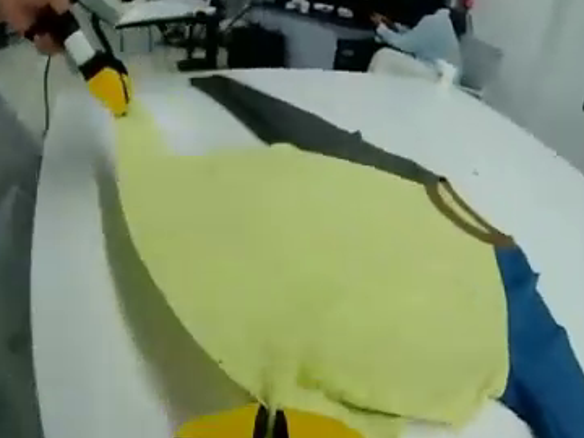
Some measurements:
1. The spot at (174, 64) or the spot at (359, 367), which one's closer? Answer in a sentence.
The spot at (359, 367) is closer to the camera.
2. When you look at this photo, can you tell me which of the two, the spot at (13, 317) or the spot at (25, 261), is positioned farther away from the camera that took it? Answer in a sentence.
The spot at (25, 261) sits farther back.
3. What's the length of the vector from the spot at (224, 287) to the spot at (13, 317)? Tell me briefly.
Roughly 6.6 inches.
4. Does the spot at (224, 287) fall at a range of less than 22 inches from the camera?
yes
